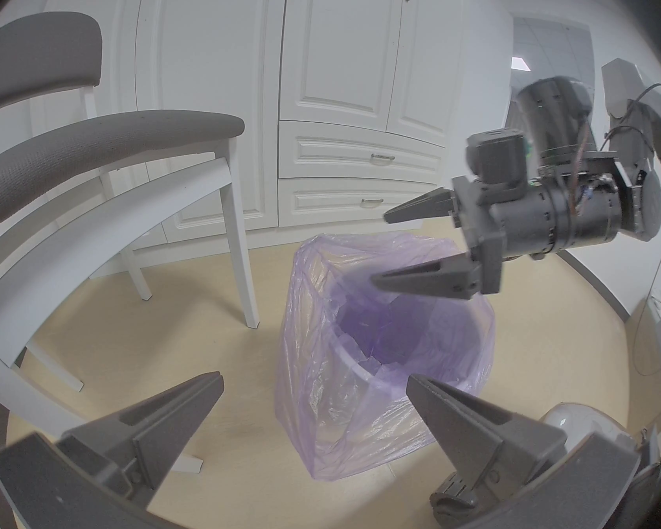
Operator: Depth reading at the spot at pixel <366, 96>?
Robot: approximately 578 millimetres
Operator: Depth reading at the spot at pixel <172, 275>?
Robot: approximately 571 millimetres
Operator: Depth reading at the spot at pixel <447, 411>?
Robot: approximately 56 millimetres
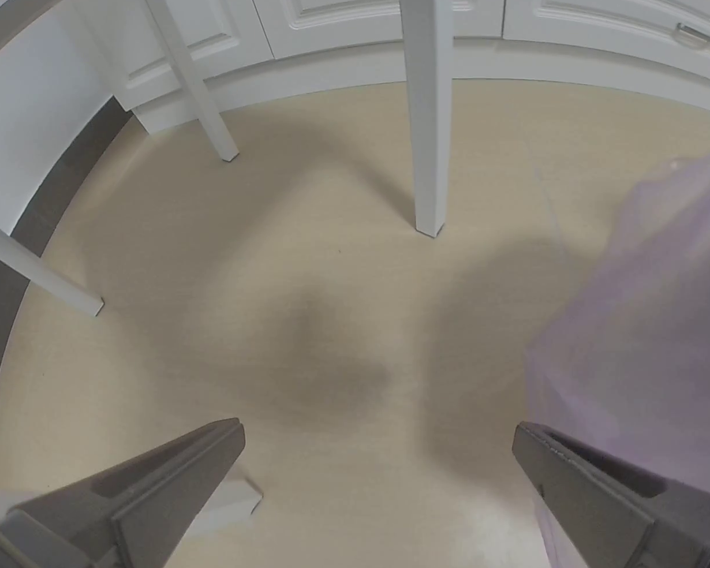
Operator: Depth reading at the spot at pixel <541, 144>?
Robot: approximately 360 millimetres
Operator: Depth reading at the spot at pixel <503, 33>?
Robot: approximately 371 millimetres
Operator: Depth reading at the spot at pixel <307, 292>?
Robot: approximately 320 millimetres
